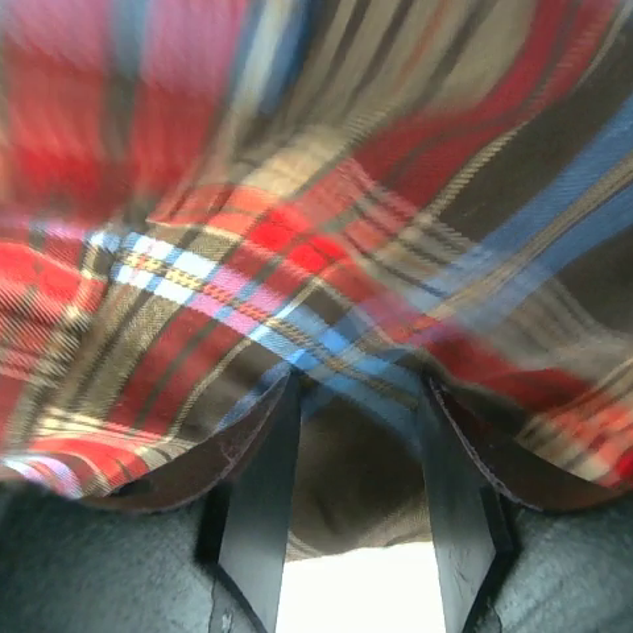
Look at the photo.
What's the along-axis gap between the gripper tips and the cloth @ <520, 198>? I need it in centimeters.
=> 0.7
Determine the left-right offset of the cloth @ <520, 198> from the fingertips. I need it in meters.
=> right: 0.034
